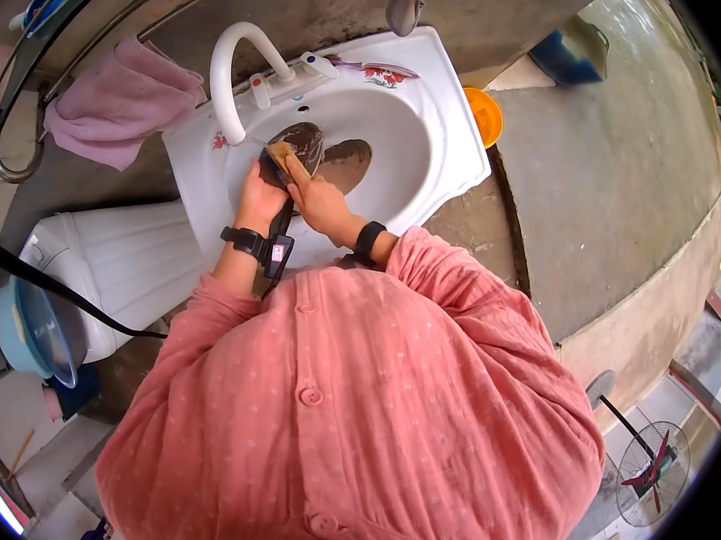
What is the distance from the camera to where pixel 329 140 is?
0.563m

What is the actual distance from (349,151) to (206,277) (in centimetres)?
39.4

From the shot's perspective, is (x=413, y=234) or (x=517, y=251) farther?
(x=517, y=251)

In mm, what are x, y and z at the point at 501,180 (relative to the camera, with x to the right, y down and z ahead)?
(660, -400, 1114)

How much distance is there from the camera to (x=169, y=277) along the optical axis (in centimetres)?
79.5

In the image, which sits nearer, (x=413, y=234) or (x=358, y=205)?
(x=413, y=234)

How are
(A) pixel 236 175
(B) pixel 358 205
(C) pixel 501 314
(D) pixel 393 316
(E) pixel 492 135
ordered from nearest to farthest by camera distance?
(D) pixel 393 316
(C) pixel 501 314
(A) pixel 236 175
(B) pixel 358 205
(E) pixel 492 135

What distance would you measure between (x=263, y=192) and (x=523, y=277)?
51.63 inches

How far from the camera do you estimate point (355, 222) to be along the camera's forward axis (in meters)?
0.395

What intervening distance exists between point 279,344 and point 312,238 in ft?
1.242

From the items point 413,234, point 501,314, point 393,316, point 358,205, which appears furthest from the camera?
point 358,205

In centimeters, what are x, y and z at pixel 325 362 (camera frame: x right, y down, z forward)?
(-2.5, 7.0, 19.9)

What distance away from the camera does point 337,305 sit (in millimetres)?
254

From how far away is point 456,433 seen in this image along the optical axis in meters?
0.145

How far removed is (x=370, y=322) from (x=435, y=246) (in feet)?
0.562

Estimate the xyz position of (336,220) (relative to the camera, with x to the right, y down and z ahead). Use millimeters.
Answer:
(-33, -70, 388)

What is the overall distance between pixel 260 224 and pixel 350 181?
243 millimetres

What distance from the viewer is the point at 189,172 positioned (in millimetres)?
467

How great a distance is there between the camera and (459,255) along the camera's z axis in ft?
1.151

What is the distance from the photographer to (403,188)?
562mm

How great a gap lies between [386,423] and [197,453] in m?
0.127

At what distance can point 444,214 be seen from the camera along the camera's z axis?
1239 millimetres
